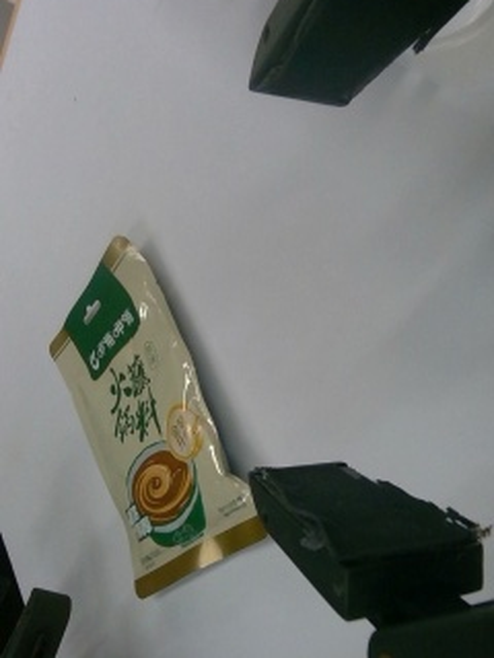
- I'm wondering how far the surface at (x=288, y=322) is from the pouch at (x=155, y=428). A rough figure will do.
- 0.10 m
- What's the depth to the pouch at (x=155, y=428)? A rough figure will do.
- 0.25 m
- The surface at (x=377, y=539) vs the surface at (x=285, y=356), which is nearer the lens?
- the surface at (x=377, y=539)
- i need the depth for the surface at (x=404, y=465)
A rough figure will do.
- 0.18 m
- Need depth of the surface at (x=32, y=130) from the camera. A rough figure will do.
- 0.36 m
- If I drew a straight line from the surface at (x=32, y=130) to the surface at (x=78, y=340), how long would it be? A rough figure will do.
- 0.18 m
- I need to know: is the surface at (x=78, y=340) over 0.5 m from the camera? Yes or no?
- no
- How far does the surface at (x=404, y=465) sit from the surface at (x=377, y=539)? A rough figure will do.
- 0.12 m
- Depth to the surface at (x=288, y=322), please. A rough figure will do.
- 0.21 m
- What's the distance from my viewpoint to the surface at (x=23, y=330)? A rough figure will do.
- 0.37 m
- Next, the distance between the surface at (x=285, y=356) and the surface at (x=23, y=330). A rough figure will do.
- 0.26 m
